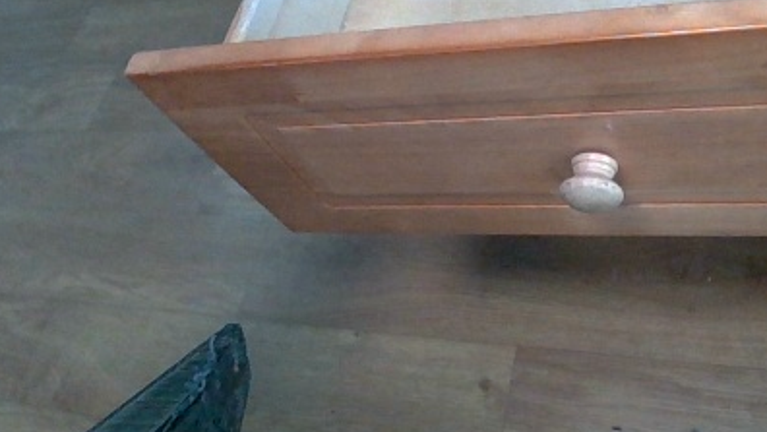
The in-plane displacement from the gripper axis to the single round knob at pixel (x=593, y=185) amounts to 33 millimeters to the right and 88 millimeters down.
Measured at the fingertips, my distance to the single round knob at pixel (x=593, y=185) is 208 millimeters.
